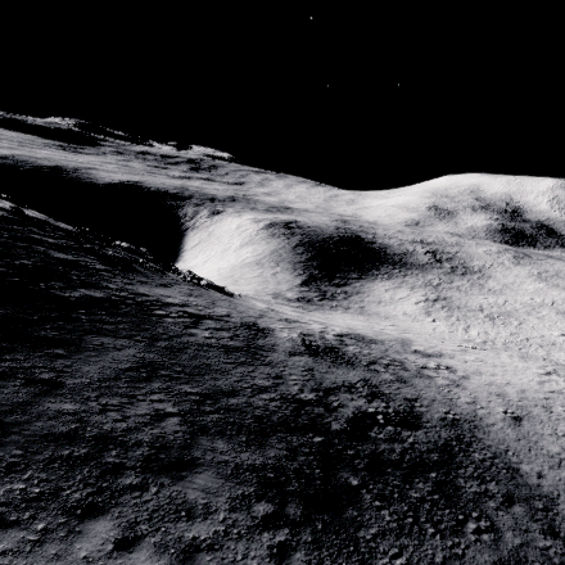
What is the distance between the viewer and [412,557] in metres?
10.6

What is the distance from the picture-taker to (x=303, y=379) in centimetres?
1828

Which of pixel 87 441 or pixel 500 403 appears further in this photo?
pixel 500 403

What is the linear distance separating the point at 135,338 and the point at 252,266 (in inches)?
2262

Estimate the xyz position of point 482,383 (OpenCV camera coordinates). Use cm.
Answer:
(1228, 622, 2545)

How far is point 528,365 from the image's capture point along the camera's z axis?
3356 centimetres

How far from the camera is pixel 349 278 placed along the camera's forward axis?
73657 millimetres

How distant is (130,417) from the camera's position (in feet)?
37.8

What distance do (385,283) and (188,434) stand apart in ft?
217

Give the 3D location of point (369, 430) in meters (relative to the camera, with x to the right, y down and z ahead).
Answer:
(3.33, 5.70, 16.01)

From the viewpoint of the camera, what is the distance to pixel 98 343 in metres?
14.4

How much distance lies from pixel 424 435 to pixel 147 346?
38.2 feet

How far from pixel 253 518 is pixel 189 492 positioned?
1.62m

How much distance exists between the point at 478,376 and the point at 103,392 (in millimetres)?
23082

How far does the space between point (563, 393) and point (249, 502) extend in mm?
25272

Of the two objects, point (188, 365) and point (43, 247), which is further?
point (43, 247)

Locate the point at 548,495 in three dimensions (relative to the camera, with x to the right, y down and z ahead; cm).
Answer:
(1000, 799, 1571)

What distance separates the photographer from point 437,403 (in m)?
20.6

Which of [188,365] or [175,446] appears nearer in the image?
[175,446]

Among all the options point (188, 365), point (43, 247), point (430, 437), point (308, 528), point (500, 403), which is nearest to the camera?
point (308, 528)

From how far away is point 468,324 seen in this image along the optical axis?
57036 mm

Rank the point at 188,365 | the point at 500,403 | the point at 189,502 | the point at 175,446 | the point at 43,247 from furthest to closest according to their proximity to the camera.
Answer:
the point at 500,403 > the point at 43,247 > the point at 188,365 > the point at 175,446 > the point at 189,502

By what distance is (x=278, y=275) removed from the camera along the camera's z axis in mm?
68293
